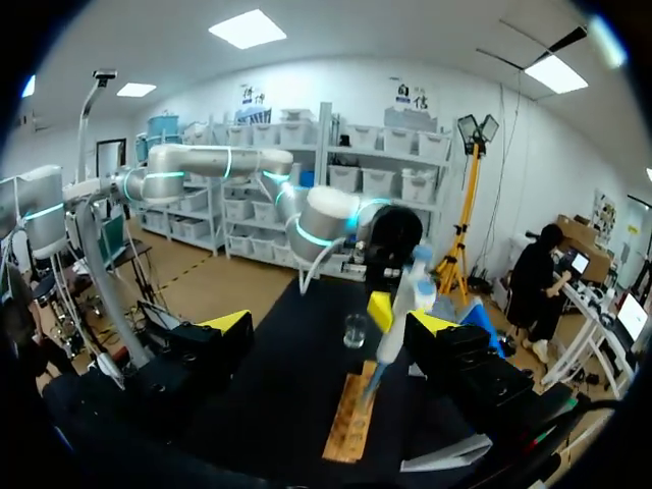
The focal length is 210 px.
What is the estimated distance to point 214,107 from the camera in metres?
2.444

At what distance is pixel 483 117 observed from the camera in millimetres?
1725

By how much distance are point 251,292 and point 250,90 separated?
2.564 meters

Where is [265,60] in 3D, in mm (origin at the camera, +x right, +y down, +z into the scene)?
(-841, -2292, 1987)

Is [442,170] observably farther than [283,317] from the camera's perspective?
Yes

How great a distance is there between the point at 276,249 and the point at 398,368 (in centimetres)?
192.0

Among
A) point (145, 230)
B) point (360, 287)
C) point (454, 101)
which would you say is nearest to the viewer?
point (360, 287)

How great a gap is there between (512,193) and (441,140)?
52.09 inches

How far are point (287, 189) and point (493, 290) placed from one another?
2651 millimetres

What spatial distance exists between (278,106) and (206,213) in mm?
1673

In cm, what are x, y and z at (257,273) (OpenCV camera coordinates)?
(-80.9, 39.7, 226.8)

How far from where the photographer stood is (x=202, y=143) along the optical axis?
6.843ft

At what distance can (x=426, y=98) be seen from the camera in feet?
6.074

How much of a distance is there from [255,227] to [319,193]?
2.375 m

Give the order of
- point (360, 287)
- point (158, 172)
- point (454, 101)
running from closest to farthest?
point (158, 172) < point (360, 287) < point (454, 101)

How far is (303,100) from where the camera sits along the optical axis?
2.178 m

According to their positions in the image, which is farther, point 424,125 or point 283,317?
point 424,125

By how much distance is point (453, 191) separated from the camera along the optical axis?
2.079 meters

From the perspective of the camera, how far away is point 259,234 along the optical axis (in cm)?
244.5

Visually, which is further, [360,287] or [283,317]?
[360,287]

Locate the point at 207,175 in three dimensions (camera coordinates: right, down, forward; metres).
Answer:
(-0.380, -0.191, 0.568)

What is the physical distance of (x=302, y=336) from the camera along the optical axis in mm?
595

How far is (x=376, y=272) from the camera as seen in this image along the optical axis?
267 mm
